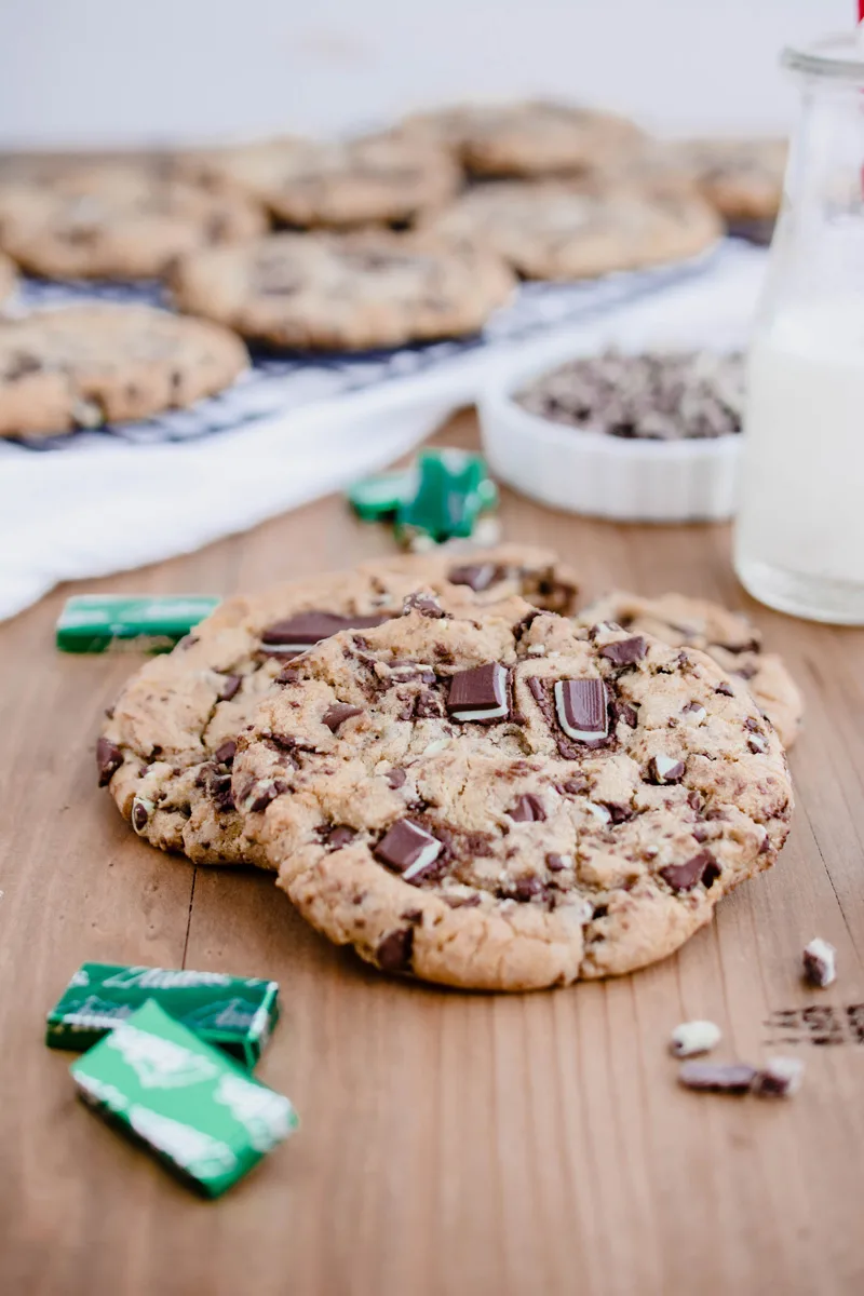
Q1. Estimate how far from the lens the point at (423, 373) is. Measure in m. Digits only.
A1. 0.633

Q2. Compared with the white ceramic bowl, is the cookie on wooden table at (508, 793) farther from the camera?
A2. No.

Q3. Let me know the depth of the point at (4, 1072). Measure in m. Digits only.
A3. 0.362

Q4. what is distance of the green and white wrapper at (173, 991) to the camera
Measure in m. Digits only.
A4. 0.370

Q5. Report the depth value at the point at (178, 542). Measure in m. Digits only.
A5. 0.553

